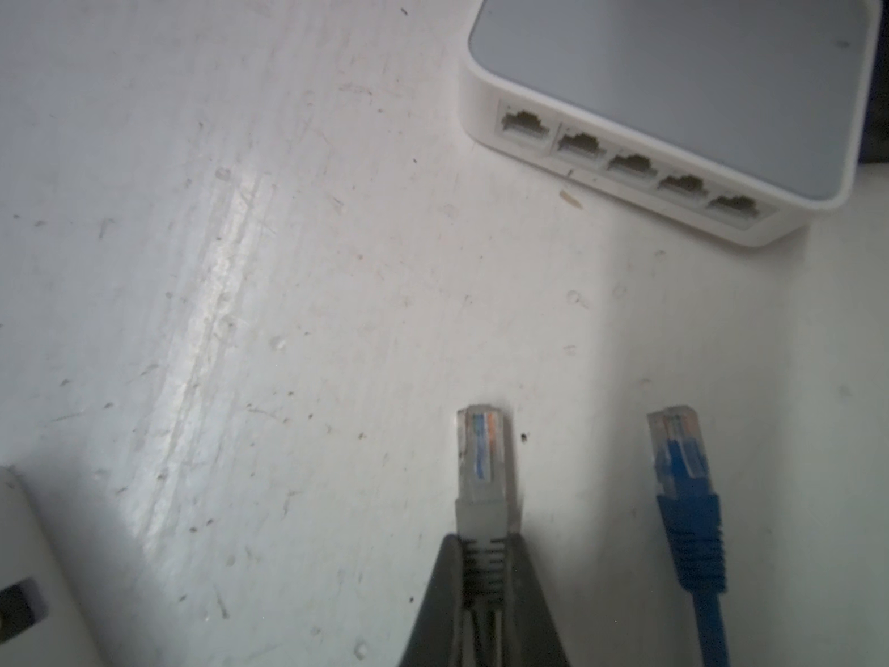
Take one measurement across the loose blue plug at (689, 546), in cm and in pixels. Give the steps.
True size ≈ 1.4 cm
Opposite edges: (670, 551), (722, 538)
Size in the image = sqrt((722 - 670)^2 + (551 - 538)^2) = 54 px
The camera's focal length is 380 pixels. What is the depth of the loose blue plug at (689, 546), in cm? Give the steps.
Depth = focal length * true size / size in the image = 380 * 1.4 / 54 = 9.9 cm
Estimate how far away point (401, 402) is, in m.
0.101
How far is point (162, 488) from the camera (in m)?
0.090
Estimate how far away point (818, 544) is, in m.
0.116
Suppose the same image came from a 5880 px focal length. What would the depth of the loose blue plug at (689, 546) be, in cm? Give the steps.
Depth = focal length * true size / size in the image = 5880 * 1.4 / 54 = 152.4 cm
